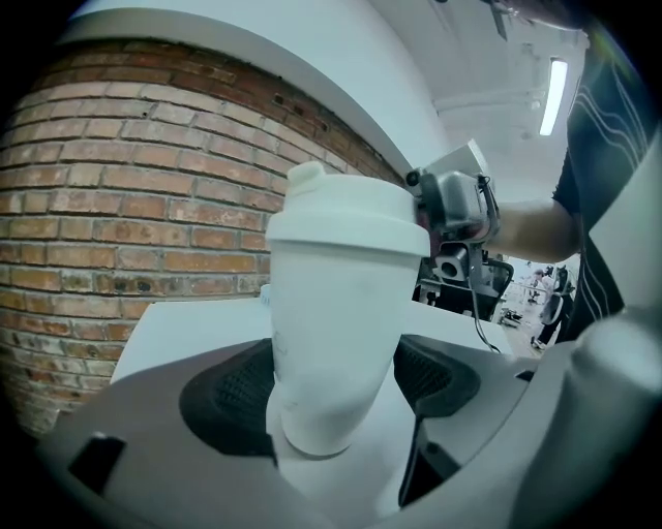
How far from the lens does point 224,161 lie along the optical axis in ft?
0.99

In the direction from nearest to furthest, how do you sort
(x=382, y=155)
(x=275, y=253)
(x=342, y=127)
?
(x=275, y=253) → (x=342, y=127) → (x=382, y=155)

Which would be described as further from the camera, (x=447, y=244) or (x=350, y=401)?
(x=447, y=244)

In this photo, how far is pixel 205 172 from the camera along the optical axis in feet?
0.90

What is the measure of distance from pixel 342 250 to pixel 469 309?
1260 millimetres

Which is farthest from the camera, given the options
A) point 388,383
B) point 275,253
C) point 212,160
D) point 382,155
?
point 382,155

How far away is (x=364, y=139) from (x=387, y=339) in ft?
2.65

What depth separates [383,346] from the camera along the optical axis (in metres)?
0.06

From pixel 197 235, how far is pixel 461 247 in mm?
470

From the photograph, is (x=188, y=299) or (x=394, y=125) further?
(x=394, y=125)

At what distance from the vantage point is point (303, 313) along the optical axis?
0.188 ft

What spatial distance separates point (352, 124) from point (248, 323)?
0.75m

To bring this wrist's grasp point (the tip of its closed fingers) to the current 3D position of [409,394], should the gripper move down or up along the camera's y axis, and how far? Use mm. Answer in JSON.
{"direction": "down", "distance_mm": 18}

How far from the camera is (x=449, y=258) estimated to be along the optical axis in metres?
0.12

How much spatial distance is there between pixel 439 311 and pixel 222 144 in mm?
830

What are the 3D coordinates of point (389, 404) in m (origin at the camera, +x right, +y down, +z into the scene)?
(0.065, 0.162, 0.136)

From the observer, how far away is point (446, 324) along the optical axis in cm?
36.9

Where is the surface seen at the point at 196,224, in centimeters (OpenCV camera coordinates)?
(-31.4, -9.0, 28.7)

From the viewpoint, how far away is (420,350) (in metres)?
0.06

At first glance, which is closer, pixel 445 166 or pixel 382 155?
pixel 445 166

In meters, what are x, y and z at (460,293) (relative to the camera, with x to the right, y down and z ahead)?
(0.895, 0.212, 0.897)

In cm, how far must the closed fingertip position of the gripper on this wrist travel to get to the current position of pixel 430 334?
32.5

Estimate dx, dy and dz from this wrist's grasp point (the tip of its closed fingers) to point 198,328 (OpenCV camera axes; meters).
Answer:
(-0.247, 0.062, 0.106)

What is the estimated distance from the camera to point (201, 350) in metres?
0.17

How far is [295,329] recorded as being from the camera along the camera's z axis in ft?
0.20

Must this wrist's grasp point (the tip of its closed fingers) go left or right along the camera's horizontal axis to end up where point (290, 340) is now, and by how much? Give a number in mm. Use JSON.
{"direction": "left", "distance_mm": 26}

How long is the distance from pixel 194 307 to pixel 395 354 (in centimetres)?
40.4
